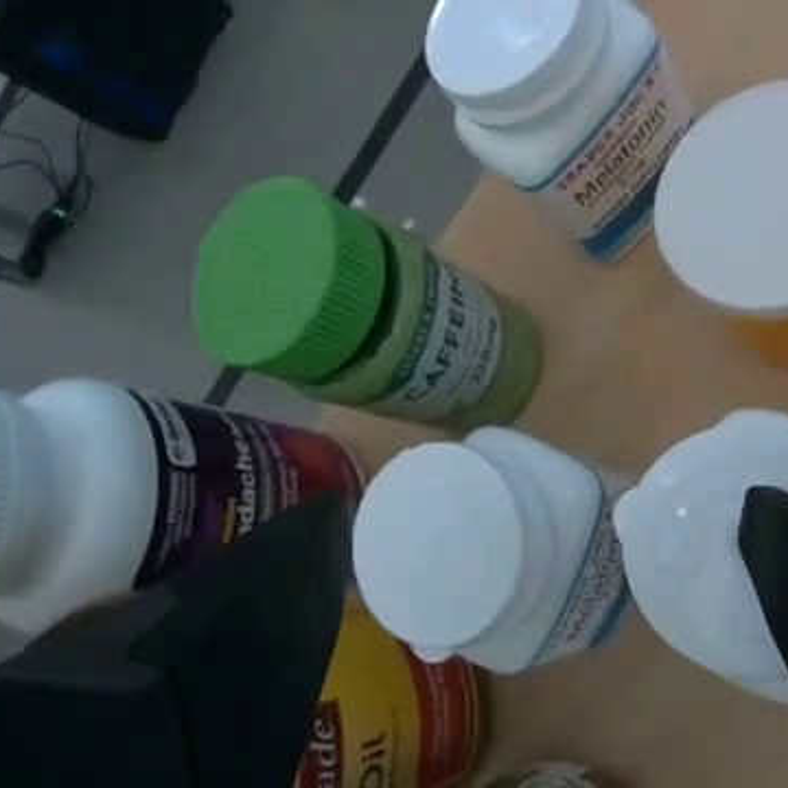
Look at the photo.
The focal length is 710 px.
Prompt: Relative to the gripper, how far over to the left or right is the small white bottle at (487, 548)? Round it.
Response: Left 1 cm.

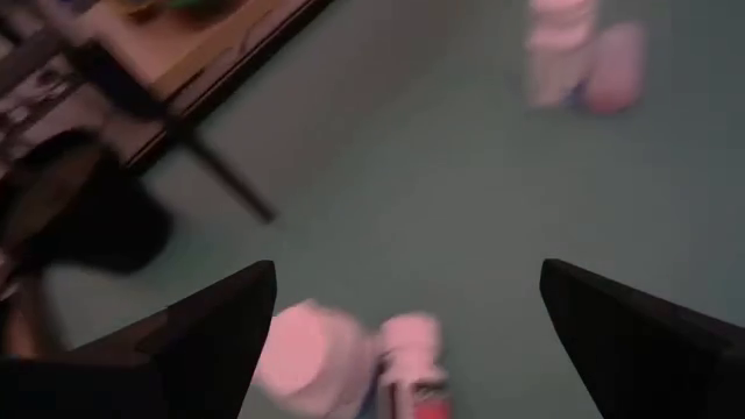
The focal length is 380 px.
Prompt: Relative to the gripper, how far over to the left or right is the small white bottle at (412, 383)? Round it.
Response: Right 1 cm.

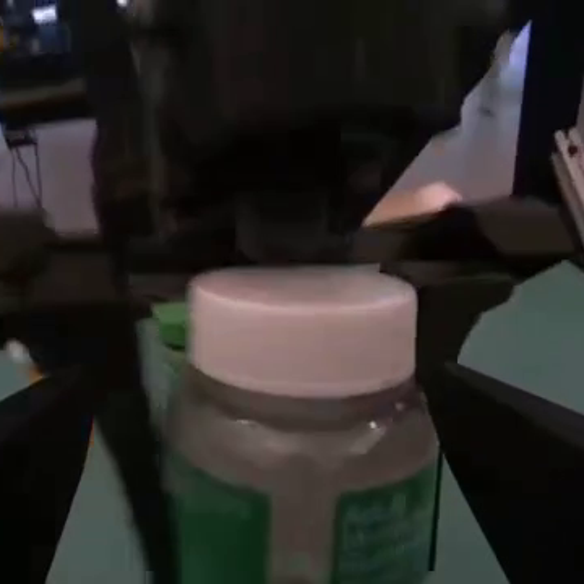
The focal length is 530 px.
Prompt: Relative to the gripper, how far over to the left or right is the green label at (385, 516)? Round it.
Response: Right 2 cm.

